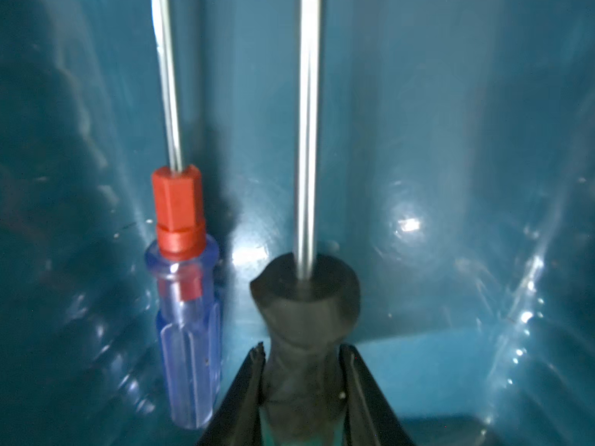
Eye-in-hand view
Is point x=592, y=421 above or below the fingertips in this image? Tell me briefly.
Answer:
Point x=592, y=421 appears below the fingertips in the image.
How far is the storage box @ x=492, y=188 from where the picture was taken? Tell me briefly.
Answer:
7.6 centimeters, roughly.
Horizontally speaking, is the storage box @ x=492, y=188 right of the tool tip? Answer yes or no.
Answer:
yes
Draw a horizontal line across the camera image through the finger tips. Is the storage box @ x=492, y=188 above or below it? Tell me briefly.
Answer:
The storage box @ x=492, y=188 appears above the finger tips in the camera image.
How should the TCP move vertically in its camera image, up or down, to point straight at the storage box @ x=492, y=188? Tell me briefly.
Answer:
Nudge it up.
